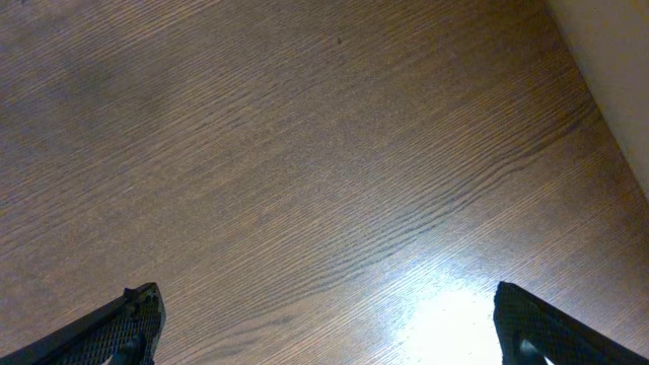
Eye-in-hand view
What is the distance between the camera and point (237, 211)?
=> 28.9 centimeters.
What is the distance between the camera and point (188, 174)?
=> 28.5 centimeters.
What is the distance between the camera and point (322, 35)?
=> 30.0 centimeters.
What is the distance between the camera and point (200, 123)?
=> 28.7 centimeters.
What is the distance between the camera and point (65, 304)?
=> 27.2 centimeters.
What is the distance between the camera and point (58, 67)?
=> 27.5 centimeters.
